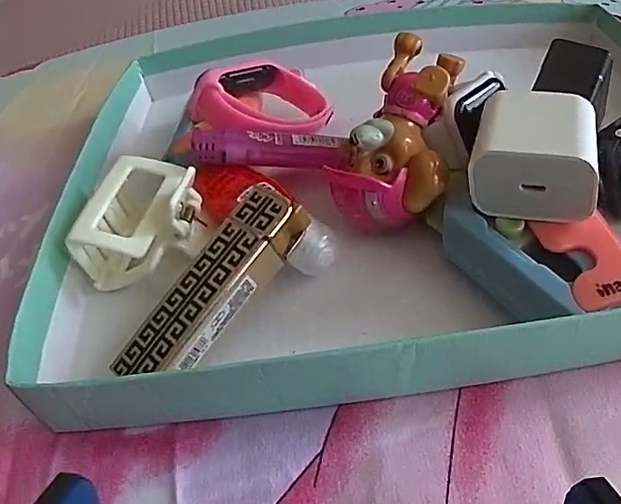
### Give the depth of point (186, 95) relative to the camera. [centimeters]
~32.6 cm

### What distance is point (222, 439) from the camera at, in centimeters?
~16.2 cm

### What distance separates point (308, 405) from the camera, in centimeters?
~16.1 cm

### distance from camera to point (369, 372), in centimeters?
~15.1 cm

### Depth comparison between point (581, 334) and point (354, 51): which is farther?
point (354, 51)

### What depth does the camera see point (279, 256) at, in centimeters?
~18.3 cm

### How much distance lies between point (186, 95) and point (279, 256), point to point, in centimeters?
~18.6 cm

